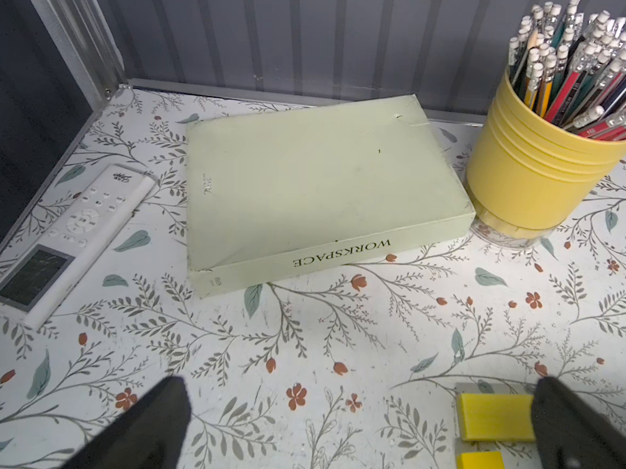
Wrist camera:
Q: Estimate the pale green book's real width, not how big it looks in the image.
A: Around 17.5 cm
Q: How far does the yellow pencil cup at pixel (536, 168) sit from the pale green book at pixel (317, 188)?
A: Around 19.7 cm
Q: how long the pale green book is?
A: Around 26.5 cm
